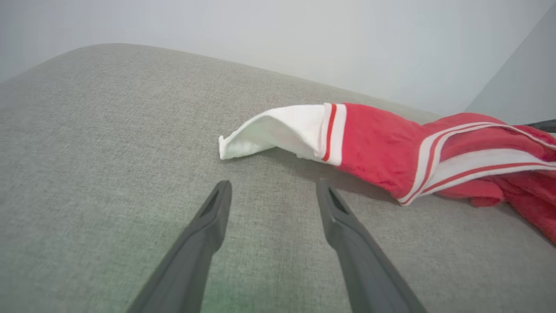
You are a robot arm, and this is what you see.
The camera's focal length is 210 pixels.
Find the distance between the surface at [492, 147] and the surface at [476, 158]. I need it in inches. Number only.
0.9
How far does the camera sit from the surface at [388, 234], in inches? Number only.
6.3
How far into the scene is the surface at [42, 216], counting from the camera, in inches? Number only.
4.9
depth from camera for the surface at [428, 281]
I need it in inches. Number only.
5.6
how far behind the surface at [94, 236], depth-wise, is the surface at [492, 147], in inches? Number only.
2.2
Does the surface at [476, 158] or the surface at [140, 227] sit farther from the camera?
surface at [476, 158]
